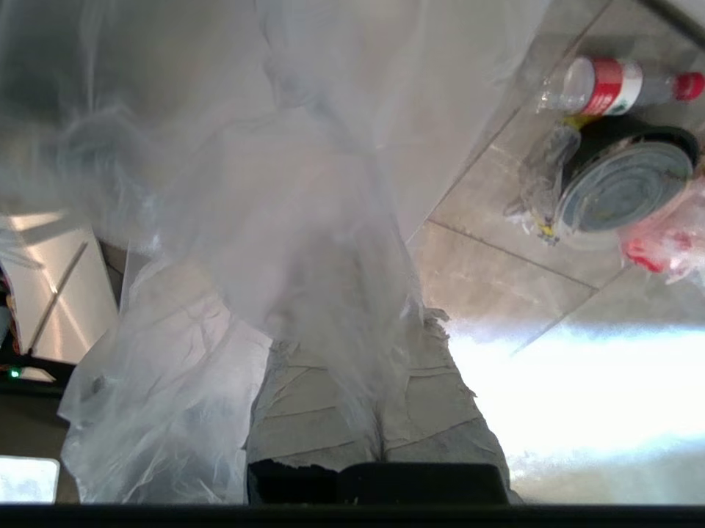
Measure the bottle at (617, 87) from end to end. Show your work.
Real span ≈ 20.0 cm
Endpoints: (546, 83), (701, 92)
Span in the image = √((701 - 546)² + (92 - 83)²) = 155 px
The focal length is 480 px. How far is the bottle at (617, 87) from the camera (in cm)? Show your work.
Depth = focal length × real span / span in the image = 480 × 20.0 / 155 = 61.9 cm
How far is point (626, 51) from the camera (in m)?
0.574
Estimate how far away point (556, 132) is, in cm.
63.1
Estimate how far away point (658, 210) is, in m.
0.680
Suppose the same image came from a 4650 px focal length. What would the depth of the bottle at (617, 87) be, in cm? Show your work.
Depth = focal length × real span / span in the image = 4650 × 20.0 / 155 = 600.0 cm
